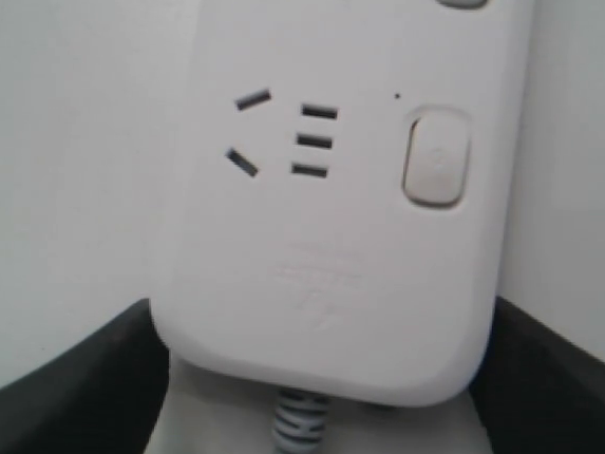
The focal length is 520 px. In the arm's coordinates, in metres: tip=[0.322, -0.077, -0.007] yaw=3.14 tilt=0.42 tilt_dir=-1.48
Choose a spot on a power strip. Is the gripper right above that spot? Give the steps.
Power strip: pixel (328, 252)
Where the gripper would land: (323, 355)
Offset right in the picture ≈ 0.001 m
Offset up in the picture ≈ 0.024 m
Picture right, in the arm's axes = (cos(yaw), sin(yaw)) = (cos(3.14), sin(3.14)) = (-1.000, 0.002)
Picture up, in the arm's axes = (-sin(yaw), cos(yaw)) = (-0.002, -1.000)
Move = offset right × picture right + offset up × picture up = 0.001 × (-1.000, 0.002) + 0.024 × (-0.002, -1.000) = (-0.001, -0.024) m
Goal = tip + move = (0.322, -0.077) + (-0.001, -0.024) = (0.321, -0.101) m
Length of the move = √((-0.001)² + (-0.024)²) = 0.024 m
Lined up (within 0.02 m)? 0.024 ≥ 0.02, so no
